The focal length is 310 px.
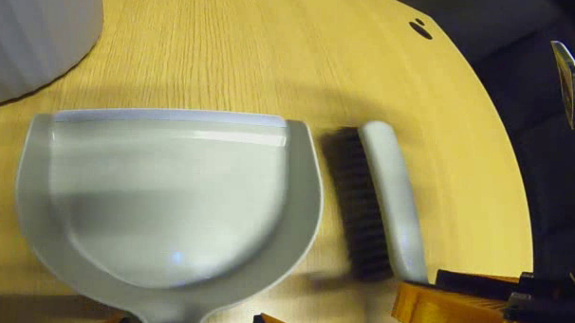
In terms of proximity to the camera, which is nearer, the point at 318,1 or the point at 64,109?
the point at 64,109

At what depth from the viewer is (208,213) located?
0.155 m

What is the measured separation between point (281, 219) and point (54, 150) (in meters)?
0.138

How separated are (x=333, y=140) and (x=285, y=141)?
3.7 centimetres

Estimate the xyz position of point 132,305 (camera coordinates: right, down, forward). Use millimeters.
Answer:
(-67, 74, 109)

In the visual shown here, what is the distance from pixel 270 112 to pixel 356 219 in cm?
9.3

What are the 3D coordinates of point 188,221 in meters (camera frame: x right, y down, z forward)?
(-0.051, 0.035, 0.149)

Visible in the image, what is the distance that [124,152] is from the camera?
0.149 m

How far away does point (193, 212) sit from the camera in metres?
0.152

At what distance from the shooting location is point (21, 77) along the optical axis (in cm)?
12.2

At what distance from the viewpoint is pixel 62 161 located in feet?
0.438

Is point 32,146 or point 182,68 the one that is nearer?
point 32,146

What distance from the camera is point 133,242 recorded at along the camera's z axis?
13.4cm

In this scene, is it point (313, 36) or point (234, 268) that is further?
point (313, 36)

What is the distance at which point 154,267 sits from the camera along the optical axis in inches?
5.23

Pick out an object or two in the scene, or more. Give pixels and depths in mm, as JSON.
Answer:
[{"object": "dustpan", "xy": [166, 192], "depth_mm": 151}]

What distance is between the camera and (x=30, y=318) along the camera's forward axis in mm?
98

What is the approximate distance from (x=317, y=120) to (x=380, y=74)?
3.82 inches
